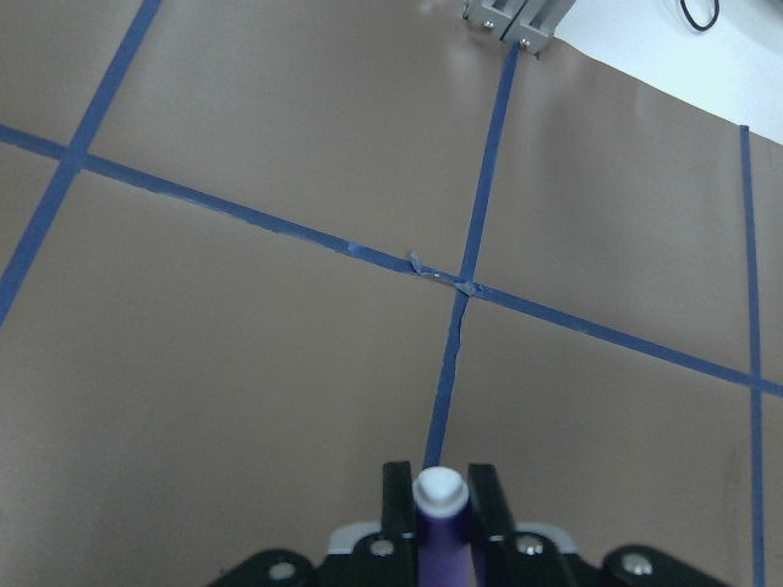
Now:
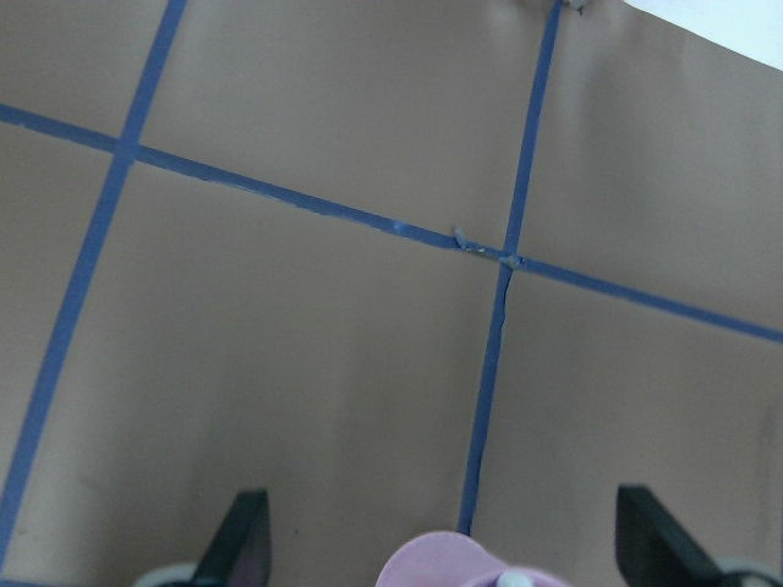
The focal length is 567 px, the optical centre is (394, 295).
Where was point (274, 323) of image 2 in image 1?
[216, 339]
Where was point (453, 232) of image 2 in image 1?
[409, 256]
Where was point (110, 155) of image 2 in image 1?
[56, 163]
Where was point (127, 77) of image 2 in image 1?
[82, 89]
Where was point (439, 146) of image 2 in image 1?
[397, 172]
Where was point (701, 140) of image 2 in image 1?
[656, 181]
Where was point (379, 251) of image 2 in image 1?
[332, 271]
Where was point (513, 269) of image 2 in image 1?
[469, 296]
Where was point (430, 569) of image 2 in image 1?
out of view
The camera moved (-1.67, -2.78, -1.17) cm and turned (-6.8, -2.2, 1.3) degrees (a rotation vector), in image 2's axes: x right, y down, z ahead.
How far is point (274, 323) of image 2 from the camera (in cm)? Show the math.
Match in image 1: (216, 339)
Lens distortion: small
With the camera's turn undone = (216, 339) rotated by (6.8, 2.2, -1.3) degrees = (240, 275)
Parallax in y = 275 - 323 = -48 px
Pixels from centre = 275 - 295 = -20 px
Depth = (focal length * move down - pixels from centre * move ahead) / parallax = (567 * (-2.78) - (-20) * (-1.17)) / (-48) = (-1576.26 - 23.4) / (-48) = -1599.66 / (-48) = 33.3 cm
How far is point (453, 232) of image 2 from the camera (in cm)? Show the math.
Match in image 1: (409, 256)
Lens distortion: small
With the camera's turn undone = (409, 256) rotated by (6.8, 2.2, -1.3) degrees = (430, 187)
Parallax in y = 187 - 232 = -45 px
Pixels from centre = 187 - 295 = -108 px
Depth = (focal length * move down - pixels from centre * move ahead) / parallax = (567 * (-2.78) - (-108) * (-1.17)) / (-45) = (-1576.26 - 126.36) / (-45) = -1702.62 / (-45) = 37.8 cm
